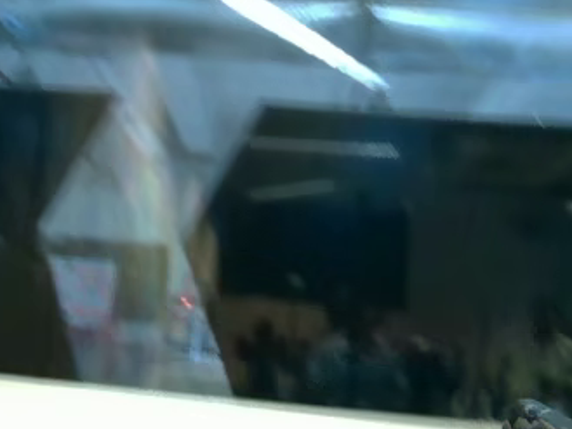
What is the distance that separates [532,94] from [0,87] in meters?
0.795

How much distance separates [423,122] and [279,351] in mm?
391

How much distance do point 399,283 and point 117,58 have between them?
53.4 centimetres

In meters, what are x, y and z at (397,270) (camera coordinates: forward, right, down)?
(0.804, 0.152, 0.078)

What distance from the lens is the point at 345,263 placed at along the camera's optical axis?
2.630 feet

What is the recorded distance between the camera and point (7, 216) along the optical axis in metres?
0.786

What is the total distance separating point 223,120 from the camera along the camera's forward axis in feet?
2.740

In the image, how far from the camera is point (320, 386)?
767mm

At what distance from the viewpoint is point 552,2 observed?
2.990 feet

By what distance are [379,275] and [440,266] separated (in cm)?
8.5

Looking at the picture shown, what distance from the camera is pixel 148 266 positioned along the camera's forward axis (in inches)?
30.88

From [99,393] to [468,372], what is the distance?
0.495m

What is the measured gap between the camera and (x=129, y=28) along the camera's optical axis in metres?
0.860

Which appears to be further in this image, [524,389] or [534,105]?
[534,105]

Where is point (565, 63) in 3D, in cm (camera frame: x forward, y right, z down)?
(88.5, 41.0, -22.3)

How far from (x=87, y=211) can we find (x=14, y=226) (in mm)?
109

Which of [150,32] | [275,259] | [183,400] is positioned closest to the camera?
[183,400]

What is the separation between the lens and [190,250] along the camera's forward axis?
2.600 ft

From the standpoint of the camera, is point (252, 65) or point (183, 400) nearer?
point (183, 400)

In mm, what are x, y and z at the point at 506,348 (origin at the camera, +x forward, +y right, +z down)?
(792, 296, 182)

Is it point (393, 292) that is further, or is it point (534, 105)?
point (534, 105)

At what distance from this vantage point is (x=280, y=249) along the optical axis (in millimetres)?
800

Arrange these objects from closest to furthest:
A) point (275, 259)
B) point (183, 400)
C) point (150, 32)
point (183, 400) → point (275, 259) → point (150, 32)
